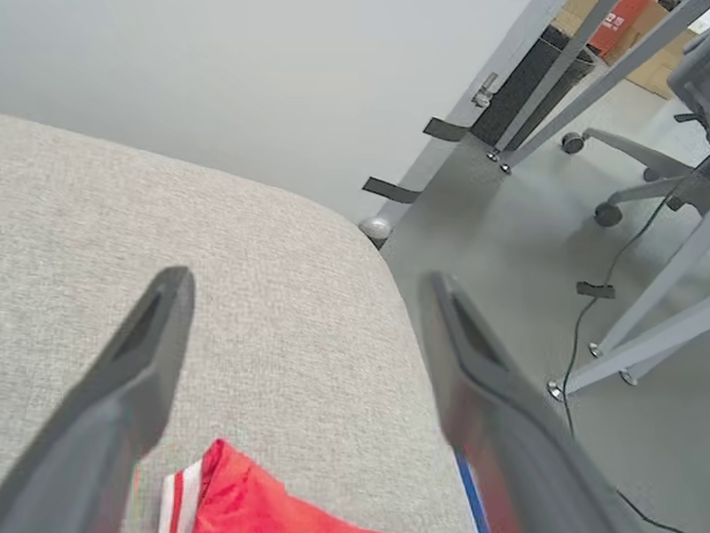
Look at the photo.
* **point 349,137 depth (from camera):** 0.53m
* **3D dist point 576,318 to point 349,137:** 1.08m
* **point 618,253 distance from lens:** 1.80m
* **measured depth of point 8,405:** 0.21m
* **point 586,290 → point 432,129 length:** 1.15m
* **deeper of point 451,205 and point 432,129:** point 451,205
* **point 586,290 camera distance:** 1.55m
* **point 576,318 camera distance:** 1.44m
